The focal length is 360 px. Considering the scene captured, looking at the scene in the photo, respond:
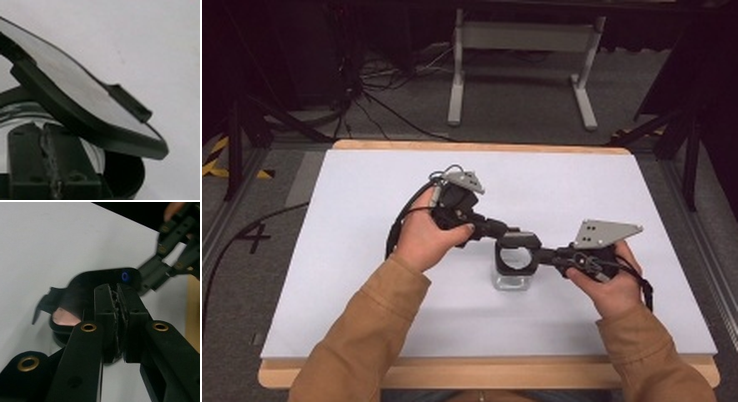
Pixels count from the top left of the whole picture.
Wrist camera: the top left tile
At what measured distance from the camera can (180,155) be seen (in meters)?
0.27

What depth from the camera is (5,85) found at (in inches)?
11.43

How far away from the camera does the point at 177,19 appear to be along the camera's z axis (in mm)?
413

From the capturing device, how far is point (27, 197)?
76 millimetres

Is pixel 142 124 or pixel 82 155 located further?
pixel 142 124

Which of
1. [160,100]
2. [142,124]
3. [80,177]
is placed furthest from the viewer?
[160,100]

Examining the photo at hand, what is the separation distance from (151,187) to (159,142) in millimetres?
84

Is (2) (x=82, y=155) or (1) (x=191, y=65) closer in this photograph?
(2) (x=82, y=155)

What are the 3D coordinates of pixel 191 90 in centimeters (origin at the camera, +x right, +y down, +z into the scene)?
(7.2, -0.7, 33.0)

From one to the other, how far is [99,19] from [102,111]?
0.27 meters

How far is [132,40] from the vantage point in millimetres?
369

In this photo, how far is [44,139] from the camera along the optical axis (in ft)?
0.34

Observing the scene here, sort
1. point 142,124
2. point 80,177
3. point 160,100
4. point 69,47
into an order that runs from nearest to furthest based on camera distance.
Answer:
point 80,177 → point 142,124 → point 160,100 → point 69,47

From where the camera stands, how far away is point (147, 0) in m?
0.43

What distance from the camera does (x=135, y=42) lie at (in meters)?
0.37

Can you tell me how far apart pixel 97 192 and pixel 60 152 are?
1.7cm

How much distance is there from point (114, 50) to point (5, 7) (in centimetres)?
12.3

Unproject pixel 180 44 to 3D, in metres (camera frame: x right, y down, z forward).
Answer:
(0.073, -0.052, 0.379)

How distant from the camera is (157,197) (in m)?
0.24

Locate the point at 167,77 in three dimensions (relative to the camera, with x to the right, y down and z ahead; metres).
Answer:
(0.055, -0.019, 0.337)

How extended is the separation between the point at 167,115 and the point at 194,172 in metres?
0.05

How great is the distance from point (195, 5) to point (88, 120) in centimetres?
36.2
